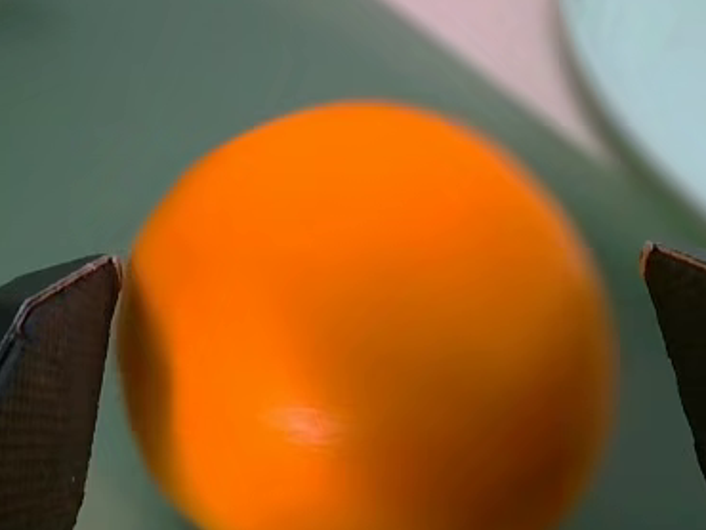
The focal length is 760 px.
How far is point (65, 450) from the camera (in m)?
0.079
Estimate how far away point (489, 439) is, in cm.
8.6
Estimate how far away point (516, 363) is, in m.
0.090
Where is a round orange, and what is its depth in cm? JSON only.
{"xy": [363, 342], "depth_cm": 8.8}
